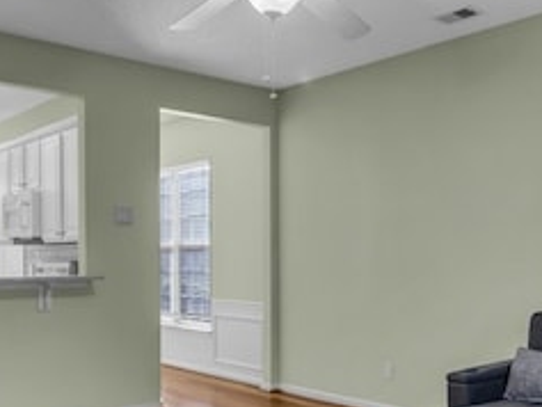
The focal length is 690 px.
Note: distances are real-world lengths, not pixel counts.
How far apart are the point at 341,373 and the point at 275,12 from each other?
3.41m

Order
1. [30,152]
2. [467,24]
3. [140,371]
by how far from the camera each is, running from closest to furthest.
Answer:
[467,24] < [140,371] < [30,152]

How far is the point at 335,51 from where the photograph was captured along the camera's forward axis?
509 cm

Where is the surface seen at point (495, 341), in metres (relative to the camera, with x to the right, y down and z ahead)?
(1.49, 0.92, 4.33)

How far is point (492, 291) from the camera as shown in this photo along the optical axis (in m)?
4.36

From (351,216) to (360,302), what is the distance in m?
0.70

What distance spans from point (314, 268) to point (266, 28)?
2090 millimetres

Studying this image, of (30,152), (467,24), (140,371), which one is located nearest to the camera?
(467,24)

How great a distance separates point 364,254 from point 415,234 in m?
0.54

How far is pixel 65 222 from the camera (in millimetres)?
5897

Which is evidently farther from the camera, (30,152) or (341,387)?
(30,152)

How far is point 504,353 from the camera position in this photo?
4272mm

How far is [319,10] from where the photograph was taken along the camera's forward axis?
3.52 m

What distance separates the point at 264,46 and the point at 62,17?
132 cm

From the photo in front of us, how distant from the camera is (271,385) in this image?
6.04 m

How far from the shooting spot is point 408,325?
194 inches

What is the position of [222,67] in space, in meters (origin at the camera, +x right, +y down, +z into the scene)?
(-0.34, -1.04, 5.58)

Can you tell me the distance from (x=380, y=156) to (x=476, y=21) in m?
1.27

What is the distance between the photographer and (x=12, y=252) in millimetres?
6560

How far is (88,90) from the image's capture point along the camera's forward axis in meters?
5.25

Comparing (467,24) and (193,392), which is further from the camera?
(193,392)

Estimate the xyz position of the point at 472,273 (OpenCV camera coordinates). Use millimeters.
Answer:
(1374, 478, 4505)
